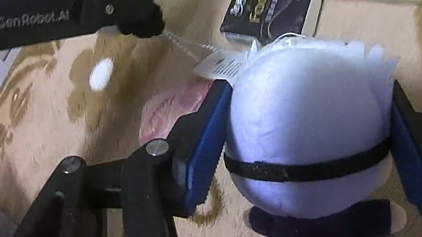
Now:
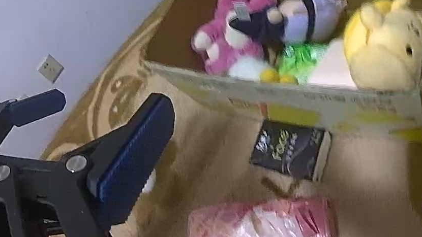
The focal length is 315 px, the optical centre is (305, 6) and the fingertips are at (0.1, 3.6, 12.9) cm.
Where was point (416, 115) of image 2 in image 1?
out of view
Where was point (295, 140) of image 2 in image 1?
out of view
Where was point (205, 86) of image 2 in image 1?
out of view
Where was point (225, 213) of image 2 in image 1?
[186, 95]
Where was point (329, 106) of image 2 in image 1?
out of view
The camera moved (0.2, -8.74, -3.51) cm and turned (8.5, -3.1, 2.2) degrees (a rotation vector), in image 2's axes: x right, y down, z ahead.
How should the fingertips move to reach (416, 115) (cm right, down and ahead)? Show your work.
Same point in image 1: out of view, so can't triangulate
Depth ≈ 17.6 cm
Right of the camera ≈ 6.8 cm
Down from the camera ≈ 6.7 cm
From the fingertips = (right, down, depth) - fingertips = (6.8, 6.7, 17.6) - (0.1, 3.6, 12.9) = (6.7, 3.1, 4.7) cm
Would closing now pinch that exact spot? no
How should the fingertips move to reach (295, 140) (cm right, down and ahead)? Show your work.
Same point in image 1: out of view, so can't triangulate
Depth ≈ 24.8 cm
Right of the camera ≈ -0.8 cm
Down from the camera ≈ 11.4 cm
From the fingertips = (right, down, depth) - fingertips = (-0.8, 11.4, 24.8) - (0.1, 3.6, 12.9) = (-0.9, 7.8, 11.9) cm
Would closing now pinch that exact spot? no
